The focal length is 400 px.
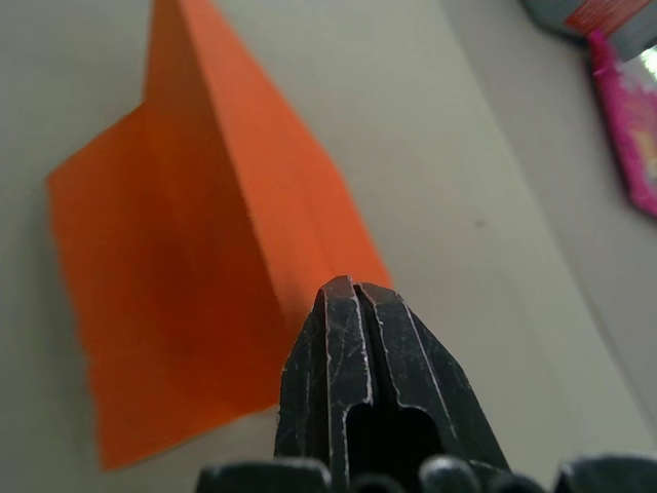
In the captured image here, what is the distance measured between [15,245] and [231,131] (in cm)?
6.4

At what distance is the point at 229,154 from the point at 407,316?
0.203 ft

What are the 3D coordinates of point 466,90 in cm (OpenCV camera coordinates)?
(10.1, -11.2, 29.4)

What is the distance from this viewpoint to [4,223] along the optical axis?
0.344 ft

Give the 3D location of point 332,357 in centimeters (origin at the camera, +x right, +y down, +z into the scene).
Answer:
(0.0, 1.8, 6.3)

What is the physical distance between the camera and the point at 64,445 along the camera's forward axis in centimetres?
9.0

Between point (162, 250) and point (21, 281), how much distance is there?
0.116 feet

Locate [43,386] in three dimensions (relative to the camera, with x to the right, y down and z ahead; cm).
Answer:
(-6.7, 3.4, 9.3)

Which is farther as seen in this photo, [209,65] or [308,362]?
[209,65]

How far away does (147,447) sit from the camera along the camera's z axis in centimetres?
9.4

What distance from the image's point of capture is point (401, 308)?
0.076 metres

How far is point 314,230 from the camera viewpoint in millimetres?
123

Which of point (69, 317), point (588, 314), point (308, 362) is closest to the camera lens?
point (308, 362)

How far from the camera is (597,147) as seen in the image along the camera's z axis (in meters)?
0.375

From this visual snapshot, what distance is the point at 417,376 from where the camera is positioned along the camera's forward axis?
2.41 inches

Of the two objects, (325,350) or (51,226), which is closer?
(325,350)

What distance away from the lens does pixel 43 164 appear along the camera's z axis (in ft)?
0.381

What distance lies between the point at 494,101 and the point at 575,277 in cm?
14.6

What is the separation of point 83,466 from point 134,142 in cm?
8.7

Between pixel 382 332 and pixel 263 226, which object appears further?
pixel 263 226

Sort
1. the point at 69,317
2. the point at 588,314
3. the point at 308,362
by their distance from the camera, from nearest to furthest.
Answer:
the point at 308,362, the point at 69,317, the point at 588,314

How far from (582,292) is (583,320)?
0.023 meters

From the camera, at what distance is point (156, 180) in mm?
116
